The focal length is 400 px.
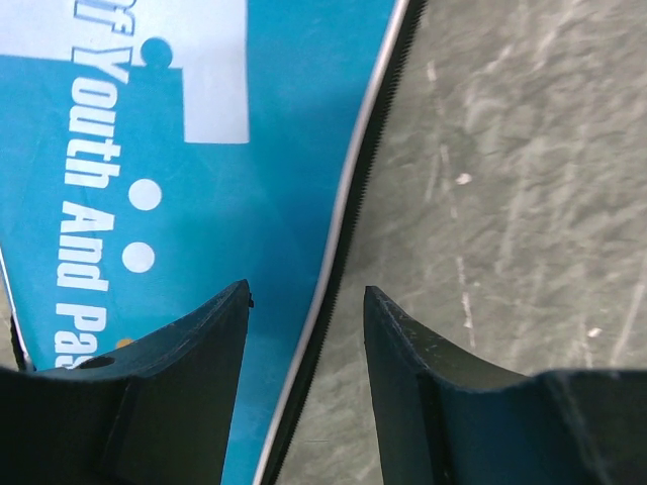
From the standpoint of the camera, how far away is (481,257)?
0.22m

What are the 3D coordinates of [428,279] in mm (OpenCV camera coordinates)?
(59, 19, 219)

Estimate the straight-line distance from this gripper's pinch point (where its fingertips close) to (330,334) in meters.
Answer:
0.07

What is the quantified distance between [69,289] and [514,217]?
22.0 cm

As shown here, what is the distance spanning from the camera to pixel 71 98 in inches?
5.75

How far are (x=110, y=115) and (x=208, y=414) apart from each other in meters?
0.12

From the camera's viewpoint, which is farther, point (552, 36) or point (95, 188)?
point (552, 36)

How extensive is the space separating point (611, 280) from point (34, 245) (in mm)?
308

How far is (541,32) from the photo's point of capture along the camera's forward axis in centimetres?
19.9

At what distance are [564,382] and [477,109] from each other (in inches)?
7.70

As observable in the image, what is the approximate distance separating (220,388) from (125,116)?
4.28 inches

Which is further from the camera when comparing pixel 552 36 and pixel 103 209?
pixel 552 36

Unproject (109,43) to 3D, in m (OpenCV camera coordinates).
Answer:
(-0.079, -0.075, 0.145)

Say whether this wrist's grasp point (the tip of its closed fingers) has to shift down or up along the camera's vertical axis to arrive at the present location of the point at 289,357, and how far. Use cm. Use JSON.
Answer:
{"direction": "down", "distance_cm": 3.1}

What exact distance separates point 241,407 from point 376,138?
0.445 feet

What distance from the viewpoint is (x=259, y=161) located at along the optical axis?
0.16 m

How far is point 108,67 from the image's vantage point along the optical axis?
146mm

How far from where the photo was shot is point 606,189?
0.23 m

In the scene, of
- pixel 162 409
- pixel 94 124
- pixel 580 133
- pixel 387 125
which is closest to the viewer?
pixel 162 409

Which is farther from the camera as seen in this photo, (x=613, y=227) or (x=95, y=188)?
(x=613, y=227)

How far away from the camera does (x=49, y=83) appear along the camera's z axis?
0.14 m

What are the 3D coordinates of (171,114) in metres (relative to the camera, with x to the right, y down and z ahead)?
(-0.058, -0.051, 0.152)

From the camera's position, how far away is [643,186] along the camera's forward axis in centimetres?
23.3

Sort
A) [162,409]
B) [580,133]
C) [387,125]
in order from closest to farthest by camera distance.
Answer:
[162,409] → [387,125] → [580,133]

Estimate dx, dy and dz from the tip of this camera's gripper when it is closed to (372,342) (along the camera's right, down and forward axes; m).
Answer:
(0.022, 0.013, -0.025)

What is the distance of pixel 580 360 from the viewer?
256 mm

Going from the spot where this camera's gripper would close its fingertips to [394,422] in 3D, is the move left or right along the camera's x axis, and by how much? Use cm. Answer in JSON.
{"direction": "right", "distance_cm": 2.2}
